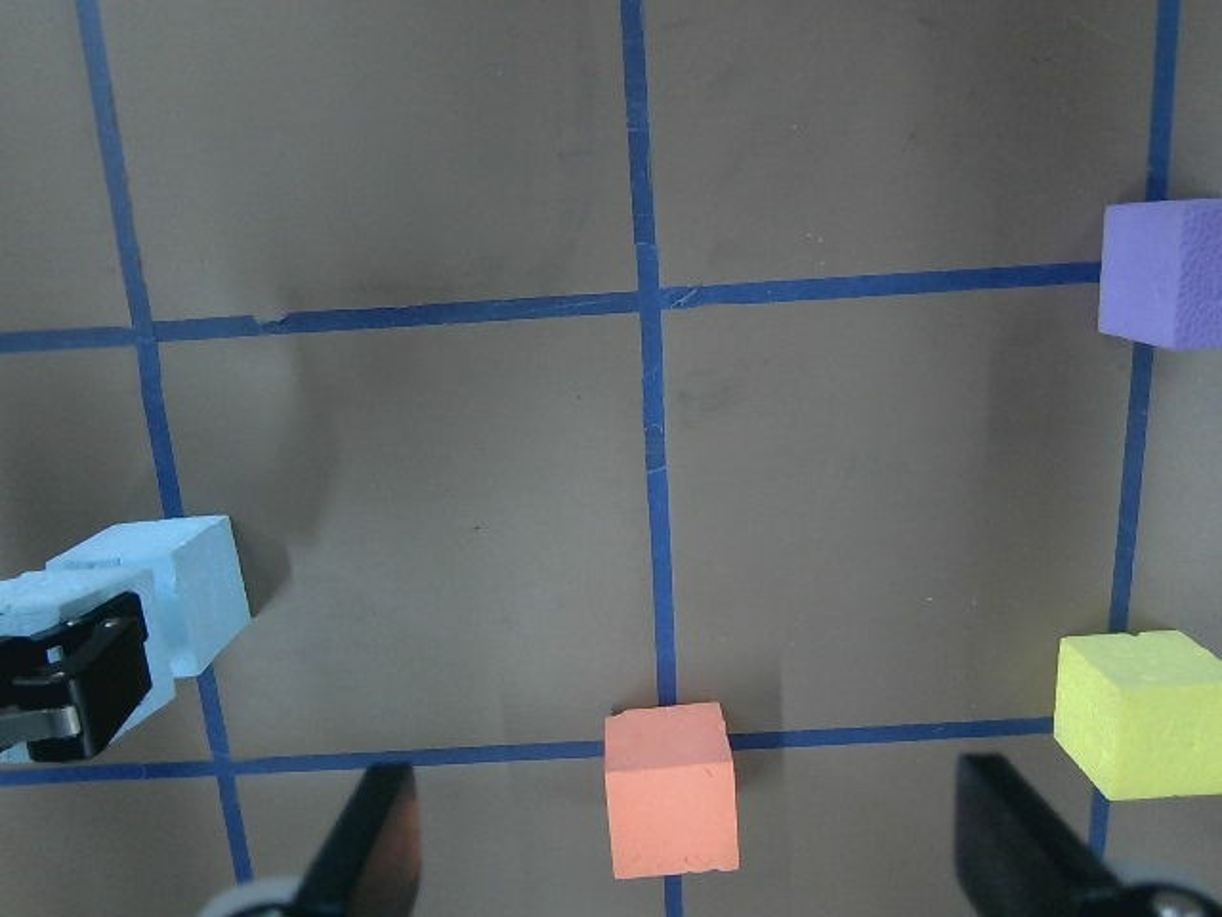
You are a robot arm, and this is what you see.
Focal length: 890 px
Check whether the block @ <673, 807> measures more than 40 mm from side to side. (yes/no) Yes
